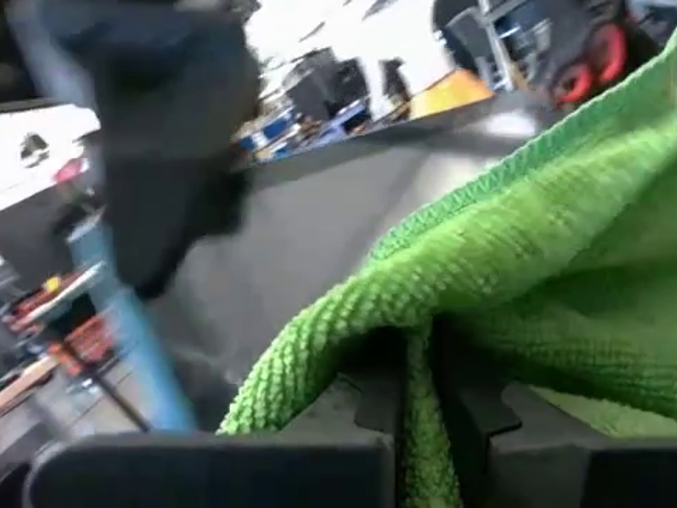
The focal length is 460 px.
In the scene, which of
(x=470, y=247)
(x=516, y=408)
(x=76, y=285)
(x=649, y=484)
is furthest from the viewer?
(x=76, y=285)

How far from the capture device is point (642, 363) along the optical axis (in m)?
0.09

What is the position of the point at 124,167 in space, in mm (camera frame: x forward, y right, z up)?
(126, -57, 23)

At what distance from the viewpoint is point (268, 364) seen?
0.08 m

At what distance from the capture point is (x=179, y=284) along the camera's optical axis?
129 mm

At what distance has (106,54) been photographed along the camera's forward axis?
0.433ft

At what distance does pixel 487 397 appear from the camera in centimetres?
6.6

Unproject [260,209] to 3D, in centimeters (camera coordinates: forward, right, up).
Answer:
(15.5, -2.6, 1.5)

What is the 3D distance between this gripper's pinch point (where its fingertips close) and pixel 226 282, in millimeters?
58

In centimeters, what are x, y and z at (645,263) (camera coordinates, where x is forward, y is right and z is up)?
(10.9, 7.7, -0.2)

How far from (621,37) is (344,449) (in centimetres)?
51.0

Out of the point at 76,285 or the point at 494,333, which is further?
the point at 76,285

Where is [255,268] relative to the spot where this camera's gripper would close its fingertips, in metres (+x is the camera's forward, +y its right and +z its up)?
(0.035, -0.043, 0.015)

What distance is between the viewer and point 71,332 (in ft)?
8.62

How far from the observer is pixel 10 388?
2.07 meters

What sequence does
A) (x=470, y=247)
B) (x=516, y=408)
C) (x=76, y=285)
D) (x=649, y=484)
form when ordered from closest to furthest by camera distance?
(x=649, y=484) → (x=516, y=408) → (x=470, y=247) → (x=76, y=285)

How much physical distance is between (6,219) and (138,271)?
3032mm

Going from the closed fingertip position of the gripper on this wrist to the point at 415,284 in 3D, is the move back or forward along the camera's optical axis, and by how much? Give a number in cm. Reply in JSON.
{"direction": "back", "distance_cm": 2.5}

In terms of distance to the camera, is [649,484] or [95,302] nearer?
[649,484]

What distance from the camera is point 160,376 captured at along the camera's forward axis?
11.6cm

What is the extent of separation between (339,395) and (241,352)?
0.07 m

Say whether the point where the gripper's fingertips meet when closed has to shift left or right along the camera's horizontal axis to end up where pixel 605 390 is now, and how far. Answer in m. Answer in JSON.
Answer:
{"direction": "right", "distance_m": 0.037}

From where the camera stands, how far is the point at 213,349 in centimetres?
12.5

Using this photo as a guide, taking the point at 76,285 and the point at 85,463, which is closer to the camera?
the point at 85,463

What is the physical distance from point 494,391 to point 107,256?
0.326 feet

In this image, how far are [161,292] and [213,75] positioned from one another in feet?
0.22

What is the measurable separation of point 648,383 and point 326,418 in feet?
0.23
